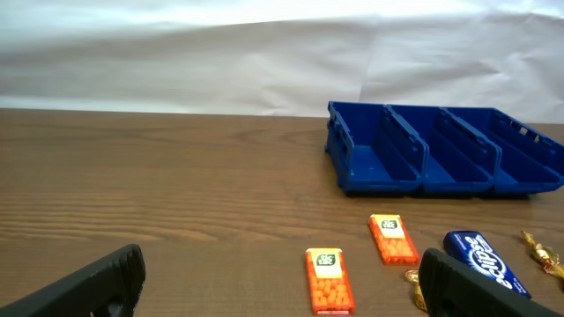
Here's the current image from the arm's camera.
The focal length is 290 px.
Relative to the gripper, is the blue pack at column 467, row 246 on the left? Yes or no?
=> no
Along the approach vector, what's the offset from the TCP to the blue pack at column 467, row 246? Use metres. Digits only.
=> 0.171
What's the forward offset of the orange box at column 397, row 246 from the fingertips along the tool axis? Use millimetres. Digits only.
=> 173
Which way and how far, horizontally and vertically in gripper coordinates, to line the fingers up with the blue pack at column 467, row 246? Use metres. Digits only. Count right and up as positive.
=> [0.194, -0.144]
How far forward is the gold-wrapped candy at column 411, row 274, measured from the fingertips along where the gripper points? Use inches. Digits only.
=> 5.7
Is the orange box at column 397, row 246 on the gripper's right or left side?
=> right
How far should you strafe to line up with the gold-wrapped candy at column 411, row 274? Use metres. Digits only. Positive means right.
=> 0.130
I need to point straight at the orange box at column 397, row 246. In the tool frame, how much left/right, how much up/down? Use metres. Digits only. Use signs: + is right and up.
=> [0.121, -0.150]
